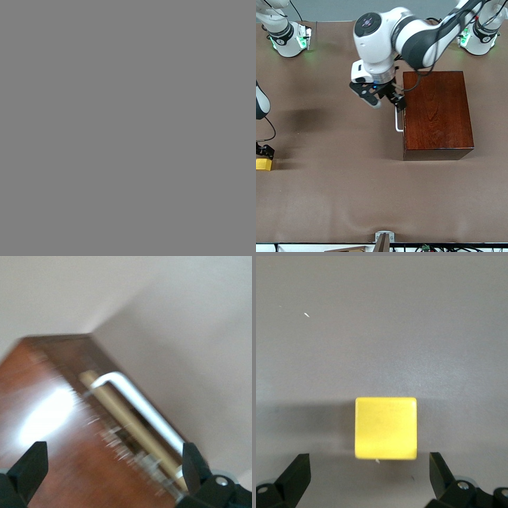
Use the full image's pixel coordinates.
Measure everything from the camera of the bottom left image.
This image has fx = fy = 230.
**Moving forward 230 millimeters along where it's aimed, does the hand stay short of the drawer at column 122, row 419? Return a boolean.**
False

